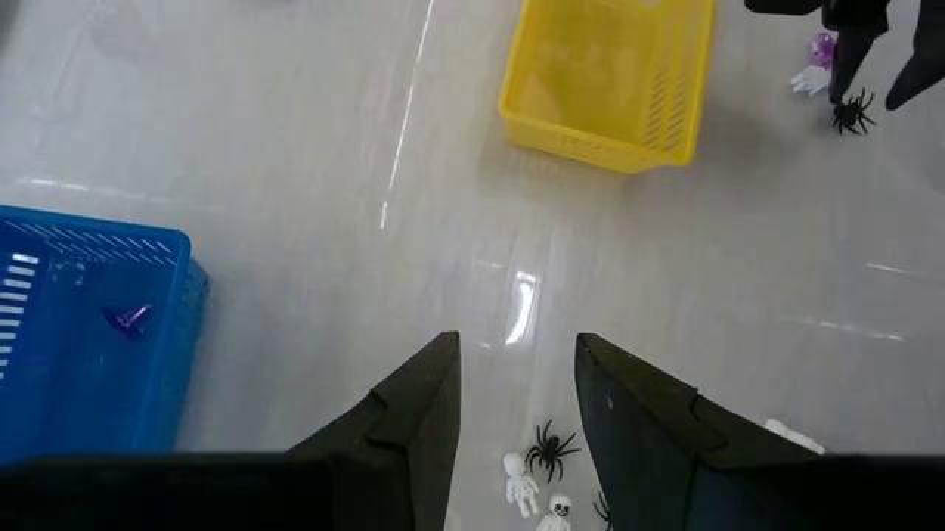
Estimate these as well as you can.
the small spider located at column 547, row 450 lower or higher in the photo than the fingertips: Lower
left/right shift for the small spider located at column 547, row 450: Right: 1.2 in
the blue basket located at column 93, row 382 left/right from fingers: Left: 8.8 in
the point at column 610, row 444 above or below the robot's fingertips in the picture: Below
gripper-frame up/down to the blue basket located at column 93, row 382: Down: 3.7 in
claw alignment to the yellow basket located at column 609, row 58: Right: 3.2 in, up: 3.2 in
